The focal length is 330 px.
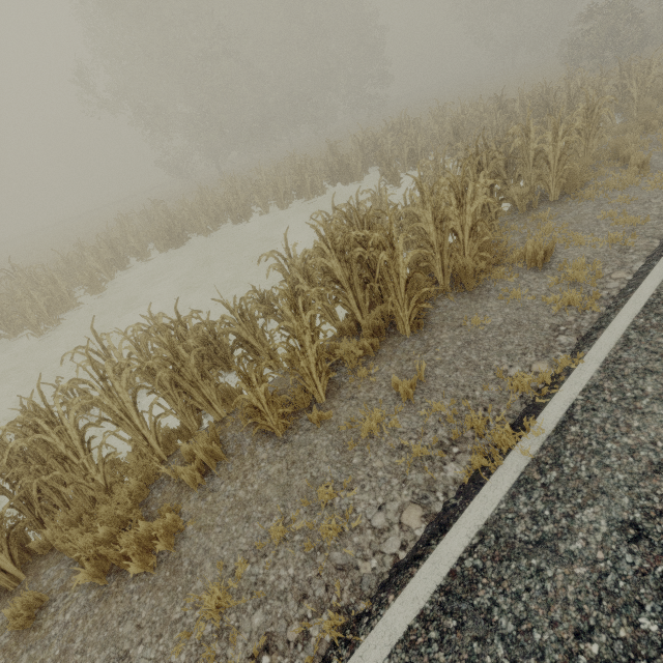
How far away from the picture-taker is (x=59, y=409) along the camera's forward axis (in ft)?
13.7

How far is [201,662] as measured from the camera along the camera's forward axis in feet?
8.02

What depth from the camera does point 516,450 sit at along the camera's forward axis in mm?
3086

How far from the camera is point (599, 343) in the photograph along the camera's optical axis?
150 inches

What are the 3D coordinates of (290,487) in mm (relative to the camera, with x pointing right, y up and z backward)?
(-444, -1691, -3596)

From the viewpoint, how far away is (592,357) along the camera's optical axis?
3672 millimetres

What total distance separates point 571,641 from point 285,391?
373cm

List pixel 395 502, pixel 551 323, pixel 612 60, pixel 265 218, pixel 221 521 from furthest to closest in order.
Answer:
1. pixel 612 60
2. pixel 265 218
3. pixel 551 323
4. pixel 221 521
5. pixel 395 502

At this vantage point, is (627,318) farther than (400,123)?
No

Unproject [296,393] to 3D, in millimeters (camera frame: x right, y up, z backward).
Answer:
(-453, -804, -4324)

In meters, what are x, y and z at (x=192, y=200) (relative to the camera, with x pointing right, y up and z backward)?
(-9.97, 9.38, -23.72)

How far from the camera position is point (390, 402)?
4.16 metres

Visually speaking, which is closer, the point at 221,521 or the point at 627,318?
the point at 221,521

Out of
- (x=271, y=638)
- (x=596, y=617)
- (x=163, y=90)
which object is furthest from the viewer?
(x=163, y=90)

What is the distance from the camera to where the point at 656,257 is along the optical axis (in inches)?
190

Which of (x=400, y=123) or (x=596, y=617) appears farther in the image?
(x=400, y=123)

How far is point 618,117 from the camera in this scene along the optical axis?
12.5m

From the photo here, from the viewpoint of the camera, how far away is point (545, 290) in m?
5.09

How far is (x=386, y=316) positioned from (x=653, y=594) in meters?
3.90

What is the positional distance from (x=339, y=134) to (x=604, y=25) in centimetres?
2091
